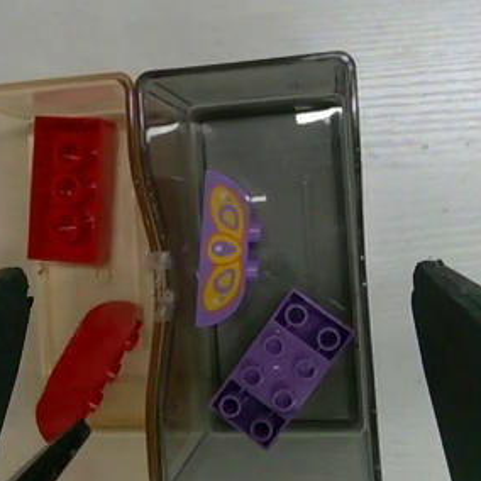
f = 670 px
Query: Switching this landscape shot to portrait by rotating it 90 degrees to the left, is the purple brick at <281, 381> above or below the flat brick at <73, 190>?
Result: above
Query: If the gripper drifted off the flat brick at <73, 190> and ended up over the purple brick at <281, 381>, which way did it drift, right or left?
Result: right
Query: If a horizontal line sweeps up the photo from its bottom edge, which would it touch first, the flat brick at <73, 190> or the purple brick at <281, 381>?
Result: the purple brick
